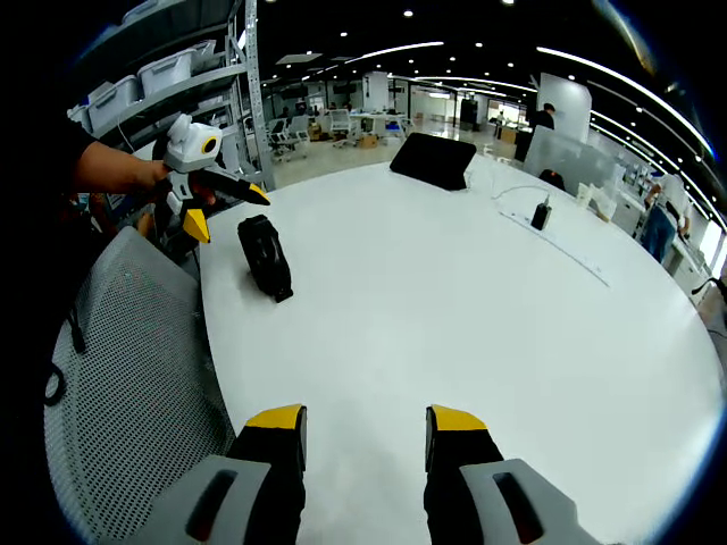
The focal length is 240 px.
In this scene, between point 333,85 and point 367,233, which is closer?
point 367,233

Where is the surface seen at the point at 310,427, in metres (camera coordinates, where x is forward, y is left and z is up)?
(0.174, 0.046, -0.117)

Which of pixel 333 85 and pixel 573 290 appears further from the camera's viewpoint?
pixel 333 85

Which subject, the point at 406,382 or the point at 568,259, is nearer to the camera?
the point at 406,382

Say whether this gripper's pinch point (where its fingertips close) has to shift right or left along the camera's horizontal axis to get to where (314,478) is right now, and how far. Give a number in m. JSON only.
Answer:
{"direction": "left", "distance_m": 0.044}

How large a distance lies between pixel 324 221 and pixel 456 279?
0.251 meters

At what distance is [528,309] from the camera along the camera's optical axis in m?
0.259

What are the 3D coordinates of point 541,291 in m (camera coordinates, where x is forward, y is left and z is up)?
(0.282, -0.254, -0.005)

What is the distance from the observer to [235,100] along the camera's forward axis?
0.972 m

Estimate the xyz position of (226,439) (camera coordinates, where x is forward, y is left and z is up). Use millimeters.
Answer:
(173, 137, -150)

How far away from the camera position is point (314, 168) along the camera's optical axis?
2590mm

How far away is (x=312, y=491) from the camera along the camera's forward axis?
0.133 meters

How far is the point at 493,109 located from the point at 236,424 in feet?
20.632

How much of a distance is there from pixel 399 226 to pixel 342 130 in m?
3.584

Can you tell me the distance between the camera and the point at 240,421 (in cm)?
17.3

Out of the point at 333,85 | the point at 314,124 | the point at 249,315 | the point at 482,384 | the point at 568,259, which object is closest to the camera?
the point at 482,384

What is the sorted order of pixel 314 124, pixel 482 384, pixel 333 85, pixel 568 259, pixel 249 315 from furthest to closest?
pixel 333 85 → pixel 314 124 → pixel 568 259 → pixel 249 315 → pixel 482 384

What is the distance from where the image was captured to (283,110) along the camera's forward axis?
142.02 inches

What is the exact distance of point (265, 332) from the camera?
24.8cm

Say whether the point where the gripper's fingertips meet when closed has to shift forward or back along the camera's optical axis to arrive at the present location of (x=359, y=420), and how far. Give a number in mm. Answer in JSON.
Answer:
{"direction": "forward", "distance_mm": 54}

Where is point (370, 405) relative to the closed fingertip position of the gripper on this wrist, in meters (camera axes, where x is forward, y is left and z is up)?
(0.064, 0.000, -0.040)

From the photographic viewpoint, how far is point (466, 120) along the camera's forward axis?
4.189 metres

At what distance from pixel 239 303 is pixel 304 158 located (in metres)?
3.251

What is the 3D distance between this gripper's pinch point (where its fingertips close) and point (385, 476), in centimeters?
8.6

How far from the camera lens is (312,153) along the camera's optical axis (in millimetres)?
2995

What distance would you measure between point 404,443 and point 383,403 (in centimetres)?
4.1

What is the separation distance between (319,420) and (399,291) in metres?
0.173
